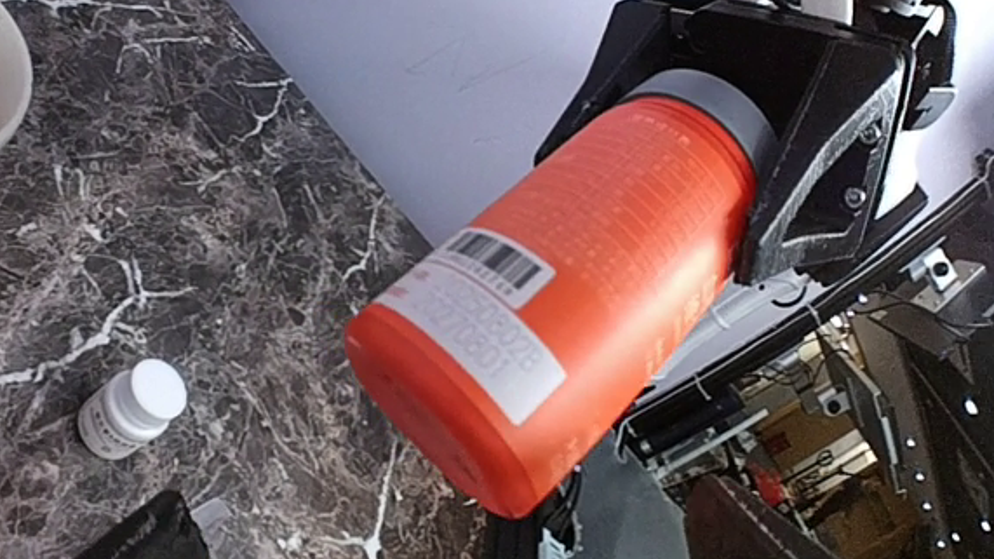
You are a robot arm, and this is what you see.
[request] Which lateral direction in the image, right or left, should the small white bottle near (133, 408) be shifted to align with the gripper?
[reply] Right.
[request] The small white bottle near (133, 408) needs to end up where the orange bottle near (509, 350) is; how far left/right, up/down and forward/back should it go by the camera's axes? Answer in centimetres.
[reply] Right by 14.0 centimeters, up by 6.1 centimeters, back by 12.8 centimeters.
